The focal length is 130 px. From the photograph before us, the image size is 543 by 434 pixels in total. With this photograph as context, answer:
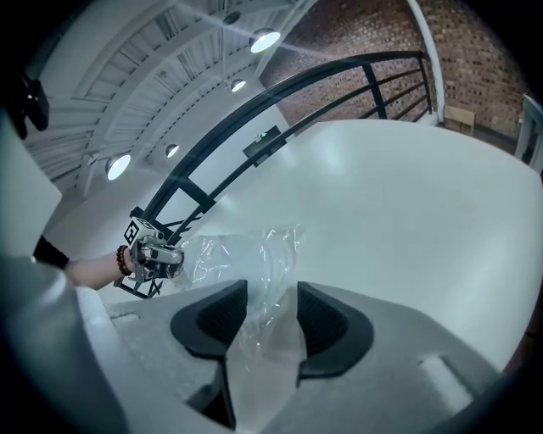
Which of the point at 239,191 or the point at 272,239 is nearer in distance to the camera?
the point at 272,239

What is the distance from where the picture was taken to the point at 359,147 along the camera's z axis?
201 millimetres

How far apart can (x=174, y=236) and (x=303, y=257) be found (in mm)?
860

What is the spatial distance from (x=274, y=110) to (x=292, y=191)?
20.332 feet

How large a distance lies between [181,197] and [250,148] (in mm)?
3511

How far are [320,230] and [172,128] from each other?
609.7 cm

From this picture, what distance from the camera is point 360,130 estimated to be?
0.757 ft

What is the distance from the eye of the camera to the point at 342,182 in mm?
177

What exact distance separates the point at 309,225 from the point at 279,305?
0.342 feet

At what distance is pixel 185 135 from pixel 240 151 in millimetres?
2325

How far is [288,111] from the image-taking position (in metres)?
4.283

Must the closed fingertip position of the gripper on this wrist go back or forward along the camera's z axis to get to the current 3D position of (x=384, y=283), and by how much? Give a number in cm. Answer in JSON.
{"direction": "back", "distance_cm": 2.7}

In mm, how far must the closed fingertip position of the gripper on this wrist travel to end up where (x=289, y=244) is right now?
68

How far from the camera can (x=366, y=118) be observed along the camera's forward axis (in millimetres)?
663

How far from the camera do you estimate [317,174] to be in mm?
226

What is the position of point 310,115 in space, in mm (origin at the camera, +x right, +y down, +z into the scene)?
(204, -555, 579)

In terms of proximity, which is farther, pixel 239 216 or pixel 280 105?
pixel 280 105

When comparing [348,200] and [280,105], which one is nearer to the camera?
[348,200]

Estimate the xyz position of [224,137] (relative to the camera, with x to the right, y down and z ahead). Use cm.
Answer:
(-22.4, -36.6, 51.6)

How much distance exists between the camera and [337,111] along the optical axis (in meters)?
2.527

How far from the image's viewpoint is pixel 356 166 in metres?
0.178

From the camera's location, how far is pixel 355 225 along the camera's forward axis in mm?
128

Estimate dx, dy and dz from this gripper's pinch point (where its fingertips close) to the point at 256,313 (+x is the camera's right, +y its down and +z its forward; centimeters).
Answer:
(-1.2, 6.1, 2.2)

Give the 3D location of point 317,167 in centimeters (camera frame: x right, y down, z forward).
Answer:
(9.0, -9.9, 23.9)

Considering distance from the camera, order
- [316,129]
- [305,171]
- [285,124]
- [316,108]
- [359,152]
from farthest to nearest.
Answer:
[285,124] → [316,108] → [316,129] → [305,171] → [359,152]

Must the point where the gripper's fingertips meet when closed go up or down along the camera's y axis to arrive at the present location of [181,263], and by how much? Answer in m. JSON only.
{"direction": "down", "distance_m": 0.062}

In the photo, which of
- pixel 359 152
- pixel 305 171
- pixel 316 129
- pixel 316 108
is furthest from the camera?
pixel 316 108
